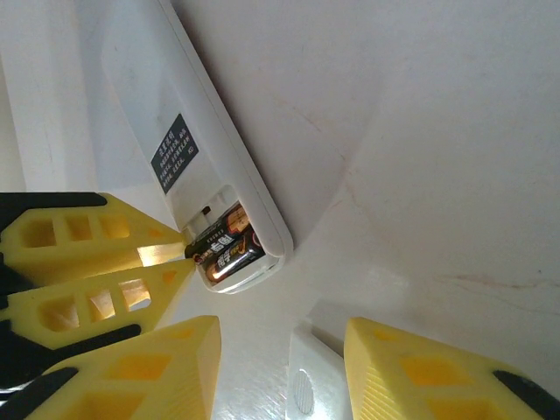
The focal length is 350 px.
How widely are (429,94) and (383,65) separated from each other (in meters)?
0.015

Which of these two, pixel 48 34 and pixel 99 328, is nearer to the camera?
pixel 99 328

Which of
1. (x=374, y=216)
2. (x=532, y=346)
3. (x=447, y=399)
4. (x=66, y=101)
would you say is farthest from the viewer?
(x=66, y=101)

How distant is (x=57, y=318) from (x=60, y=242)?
0.083ft

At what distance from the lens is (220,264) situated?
5.36 inches

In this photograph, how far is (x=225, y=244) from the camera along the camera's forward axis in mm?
131

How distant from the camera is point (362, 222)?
104mm

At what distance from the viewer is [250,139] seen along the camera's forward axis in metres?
0.134

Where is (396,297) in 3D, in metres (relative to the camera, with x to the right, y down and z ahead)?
(0.035, 0.026, 0.101)

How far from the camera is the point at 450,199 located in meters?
0.085

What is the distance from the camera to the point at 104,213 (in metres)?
0.131

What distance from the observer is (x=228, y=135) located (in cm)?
12.7

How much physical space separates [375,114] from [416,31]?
0.022 metres

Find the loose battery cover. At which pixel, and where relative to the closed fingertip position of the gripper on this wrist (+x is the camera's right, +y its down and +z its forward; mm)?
(308, 385), offset (10, 32, 35)

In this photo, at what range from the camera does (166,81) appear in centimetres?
13.6

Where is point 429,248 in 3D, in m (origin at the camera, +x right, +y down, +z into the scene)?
(0.040, 0.010, 0.091)

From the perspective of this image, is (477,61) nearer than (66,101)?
Yes

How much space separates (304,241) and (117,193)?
18.2 centimetres
